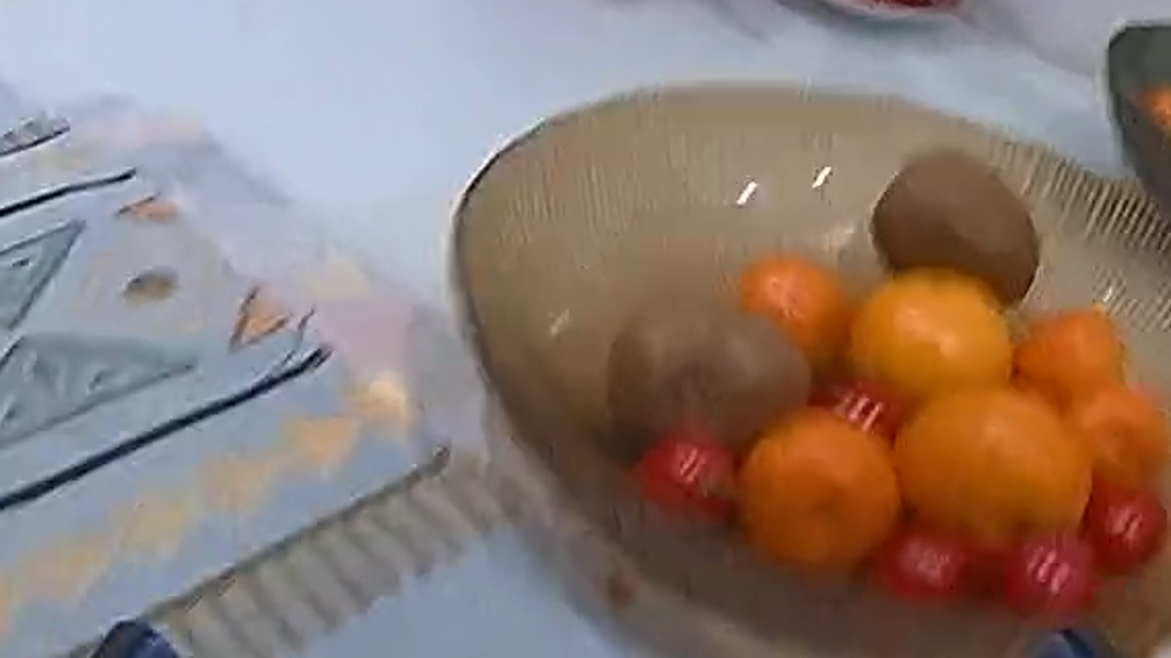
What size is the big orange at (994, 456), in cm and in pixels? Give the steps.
Physical span ≈ 4.4 cm
Edges: (994, 388), (994, 545)
Apparent span = 545 - 388 = 157 px
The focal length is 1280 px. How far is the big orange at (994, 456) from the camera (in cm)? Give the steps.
Distance from the camera = focal length × physical span / apparent span = 1280 × 4.4 / 157 = 35.9 cm
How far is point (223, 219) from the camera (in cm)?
44.7
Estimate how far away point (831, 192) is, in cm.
47.0
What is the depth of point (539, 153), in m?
0.407
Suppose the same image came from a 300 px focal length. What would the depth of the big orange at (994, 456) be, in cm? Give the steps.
Distance from the camera = focal length × physical span / apparent span = 300 × 4.4 / 157 = 8.4 cm
